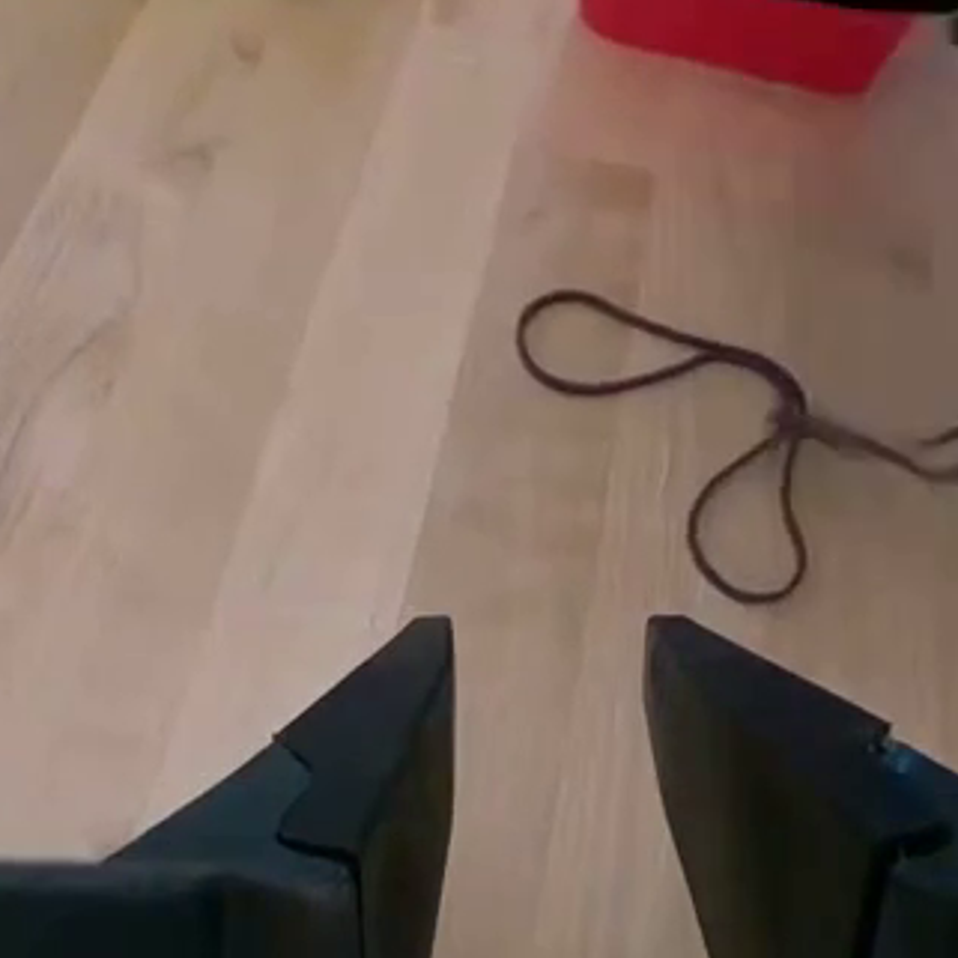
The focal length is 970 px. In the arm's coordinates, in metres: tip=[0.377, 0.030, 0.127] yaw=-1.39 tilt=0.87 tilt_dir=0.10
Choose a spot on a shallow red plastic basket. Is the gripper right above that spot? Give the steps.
Shallow red plastic basket: pixel (744, 40)
Spot straight below the gripper: (461, 871)
Gap right in the image ~ 0.096 m
Gap up in the image ~ 0.271 m
Image right, in the arm's axes = (cos(yaw), sin(yaw)) = (cos(-1.39), sin(-1.39)) = (0.180, -0.984)
Image up, in the arm's axes = (-sin(yaw), cos(yaw)) = (0.984, 0.180)
Move = gap right * image right + gap up * image up = 0.096 * (0.180, -0.984) + 0.271 * (0.984, 0.180) = (0.284, -0.046) m
New position = tip + move = (0.377, 0.030) + (0.284, -0.046) = (0.661, -0.016) m
Length of the move = sqrt(0.284**2 + (-0.046)**2) = 0.288 m
Lined up (within 0.02 m)? 0.288 >= 0.02, so no
